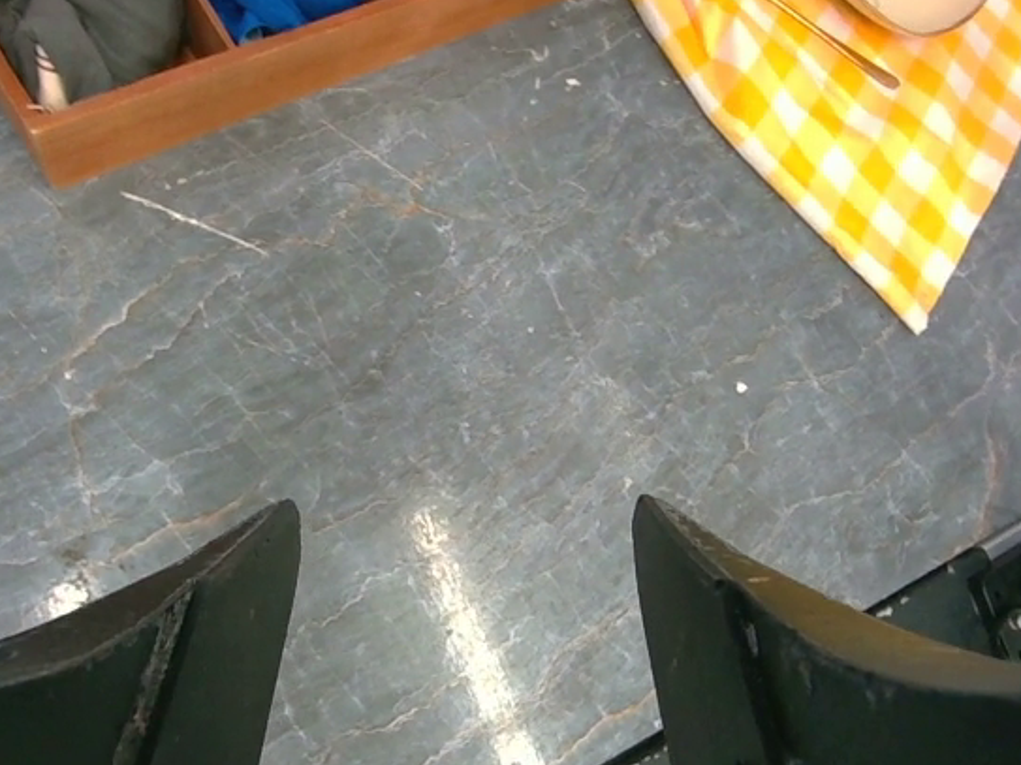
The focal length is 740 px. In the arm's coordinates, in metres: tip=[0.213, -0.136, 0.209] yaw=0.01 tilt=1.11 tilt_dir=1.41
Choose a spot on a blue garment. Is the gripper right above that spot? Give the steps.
Blue garment: at (256, 0)
Going straight down, the gripper lands at: (325, 549)
Offset right in the picture: about -0.048 m
Offset up in the picture: about 0.229 m
Picture right, in the arm's axes = (cos(yaw), sin(yaw)) = (cos(0.01), sin(0.01)) = (1.000, 0.010)
Picture up, in the arm's axes = (-sin(yaw), cos(yaw)) = (-0.010, 1.000)
Move = offset right * picture right + offset up * picture up = -0.048 * (1.000, 0.010) + 0.229 * (-0.010, 1.000) = (-0.050, 0.229) m
New position = tip + move = (0.213, -0.136) + (-0.050, 0.229) = (0.163, 0.093) m
Distance to move = sqrt((-0.050)^2 + 0.229^2) = 0.234 m
Lined up (within 0.02 m)? 0.234 >= 0.02, so no
